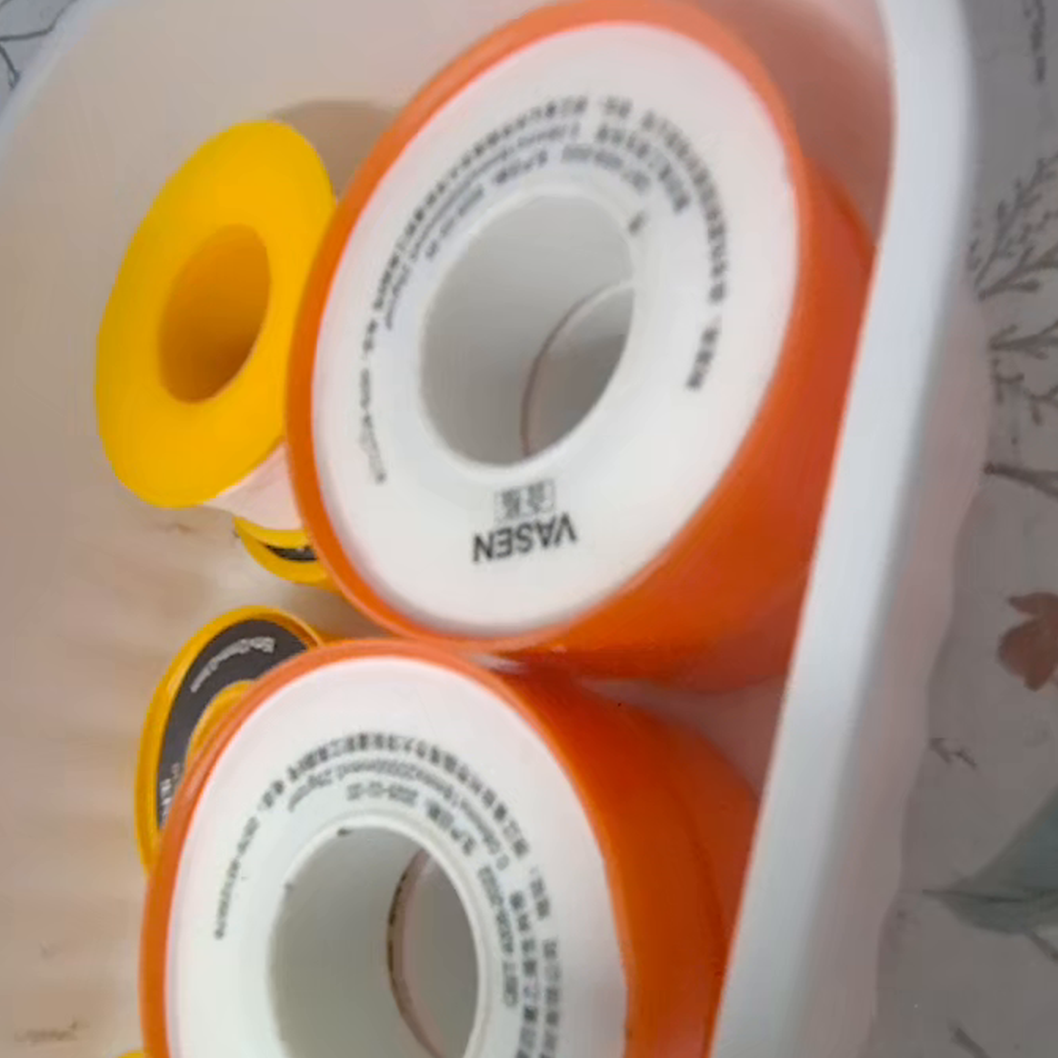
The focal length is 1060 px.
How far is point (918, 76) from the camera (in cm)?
9.4
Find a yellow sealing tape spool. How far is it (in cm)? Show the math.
Pixel: (196, 336)
Opposite edges: (163, 507), (248, 122)
Size in pixels = sqrt((248 - 163)^2 + (507 - 122)^2) = 394 px
True size ≈ 5.9 cm
Distance = focal length * true size / size in pixels = 1060 * 5.9 / 394 = 15.9 cm
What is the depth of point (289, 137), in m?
0.161
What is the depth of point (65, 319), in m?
0.182
